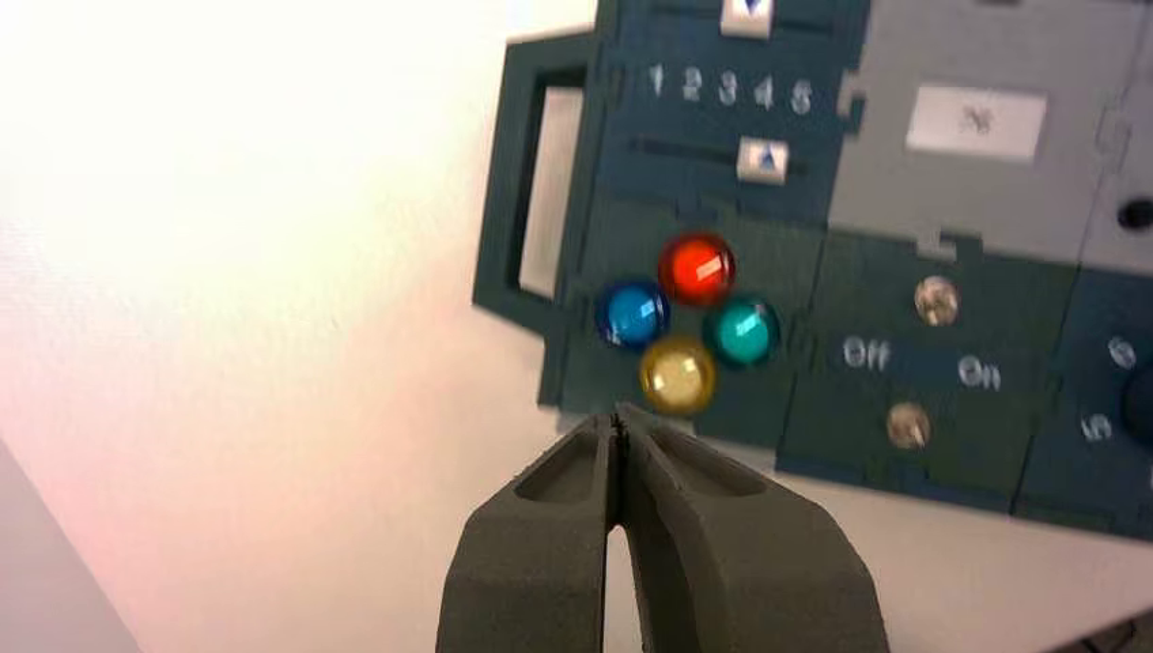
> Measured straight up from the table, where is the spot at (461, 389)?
0mm.
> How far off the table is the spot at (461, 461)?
0mm.
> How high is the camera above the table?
342mm.
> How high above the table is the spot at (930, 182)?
85mm.
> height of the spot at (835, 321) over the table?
86mm.
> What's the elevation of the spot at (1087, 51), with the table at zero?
83mm.
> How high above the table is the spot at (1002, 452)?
85mm.
